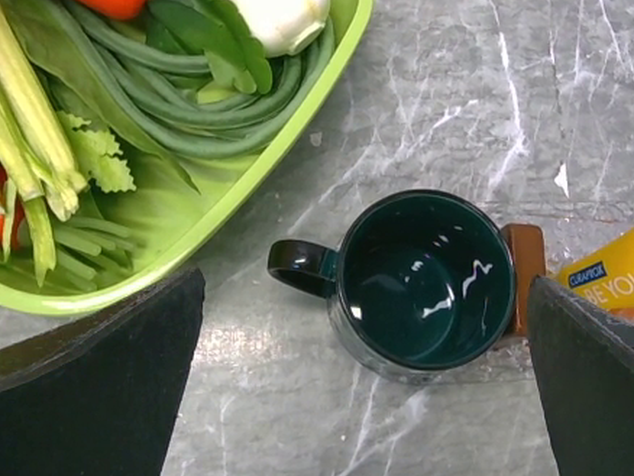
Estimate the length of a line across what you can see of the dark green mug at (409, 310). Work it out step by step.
Physical span ≈ 8.3 cm
Edges: (368, 209), (435, 372)
Span in pixels = √((435 - 368)² + (372 - 209)²) = 176 px
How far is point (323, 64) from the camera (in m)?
0.345
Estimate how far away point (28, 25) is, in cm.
30.7
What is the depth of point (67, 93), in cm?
30.2
